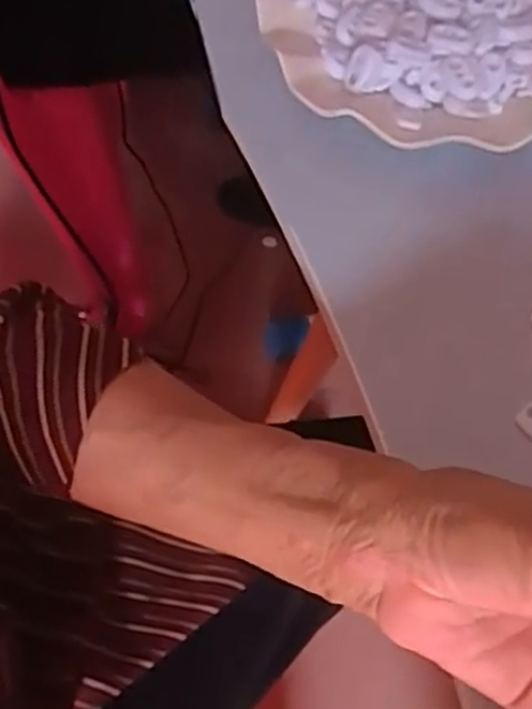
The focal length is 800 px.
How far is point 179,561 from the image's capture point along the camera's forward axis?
1.546ft

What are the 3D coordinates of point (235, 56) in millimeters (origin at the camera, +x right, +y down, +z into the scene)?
(-14, -148, 412)

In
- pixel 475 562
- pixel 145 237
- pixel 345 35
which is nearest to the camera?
pixel 475 562

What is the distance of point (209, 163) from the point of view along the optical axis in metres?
1.264

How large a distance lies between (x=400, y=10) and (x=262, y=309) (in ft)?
3.141

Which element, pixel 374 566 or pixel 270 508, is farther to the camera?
pixel 270 508

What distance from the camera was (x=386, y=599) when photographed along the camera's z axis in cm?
24.7

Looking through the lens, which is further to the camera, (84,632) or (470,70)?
(84,632)

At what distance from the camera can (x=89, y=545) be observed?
17.92 inches

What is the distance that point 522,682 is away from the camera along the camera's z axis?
238 mm

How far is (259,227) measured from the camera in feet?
4.230

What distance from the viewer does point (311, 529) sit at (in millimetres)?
261

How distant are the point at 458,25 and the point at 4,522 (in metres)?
0.338

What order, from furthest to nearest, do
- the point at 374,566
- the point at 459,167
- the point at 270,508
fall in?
the point at 459,167
the point at 270,508
the point at 374,566

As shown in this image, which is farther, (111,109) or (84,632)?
(111,109)

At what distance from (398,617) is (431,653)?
15 mm

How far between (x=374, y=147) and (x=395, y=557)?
19.8cm

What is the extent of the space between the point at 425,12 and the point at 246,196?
0.886 m

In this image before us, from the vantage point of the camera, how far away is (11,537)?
0.431 metres

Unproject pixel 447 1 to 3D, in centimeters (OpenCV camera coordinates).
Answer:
(8.7, -16.8, 38.8)

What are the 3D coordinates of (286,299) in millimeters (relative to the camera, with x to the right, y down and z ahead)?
(36, -87, 1311)

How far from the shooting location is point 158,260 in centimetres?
118.7

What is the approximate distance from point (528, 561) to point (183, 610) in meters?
0.286
